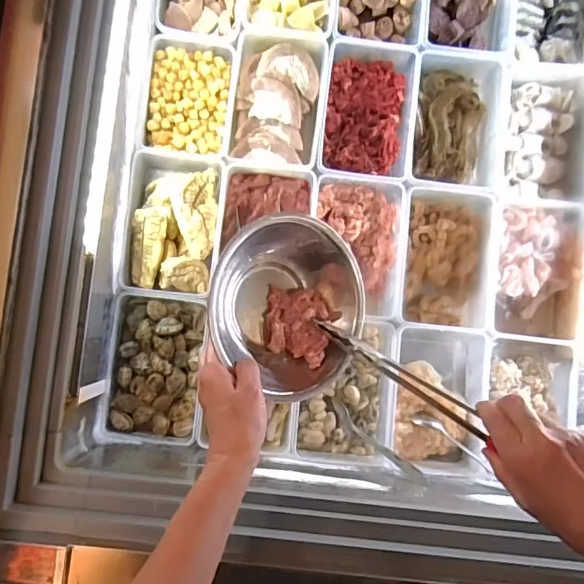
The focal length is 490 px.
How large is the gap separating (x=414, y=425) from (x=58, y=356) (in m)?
0.46

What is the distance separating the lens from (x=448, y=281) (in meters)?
0.71

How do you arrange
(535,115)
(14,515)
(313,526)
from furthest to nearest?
1. (535,115)
2. (313,526)
3. (14,515)

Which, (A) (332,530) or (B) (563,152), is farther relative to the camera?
(B) (563,152)

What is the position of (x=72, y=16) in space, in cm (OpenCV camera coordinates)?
(-21.4, -26.7, 46.6)

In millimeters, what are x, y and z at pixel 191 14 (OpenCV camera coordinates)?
(-145, -397, 699)

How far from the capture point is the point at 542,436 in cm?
36.3

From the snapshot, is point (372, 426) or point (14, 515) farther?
point (372, 426)

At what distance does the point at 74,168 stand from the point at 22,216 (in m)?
0.07

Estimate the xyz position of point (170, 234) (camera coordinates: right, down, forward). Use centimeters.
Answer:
(-16.3, -7.6, 64.3)

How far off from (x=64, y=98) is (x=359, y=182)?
1.265 feet

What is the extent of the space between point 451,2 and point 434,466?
658mm

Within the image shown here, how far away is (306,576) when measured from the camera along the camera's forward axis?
434mm

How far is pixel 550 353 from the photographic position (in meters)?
0.73

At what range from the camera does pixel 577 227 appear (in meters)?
0.69

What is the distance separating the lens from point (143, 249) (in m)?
0.63

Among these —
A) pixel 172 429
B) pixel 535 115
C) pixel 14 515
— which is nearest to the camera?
pixel 14 515

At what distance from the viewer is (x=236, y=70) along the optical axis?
67.9 cm

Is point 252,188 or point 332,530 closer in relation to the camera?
point 332,530

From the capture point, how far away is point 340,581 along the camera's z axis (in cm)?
43.9

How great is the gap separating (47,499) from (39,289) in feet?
0.64

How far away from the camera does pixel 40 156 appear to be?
1.443 feet

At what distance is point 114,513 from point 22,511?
0.08m
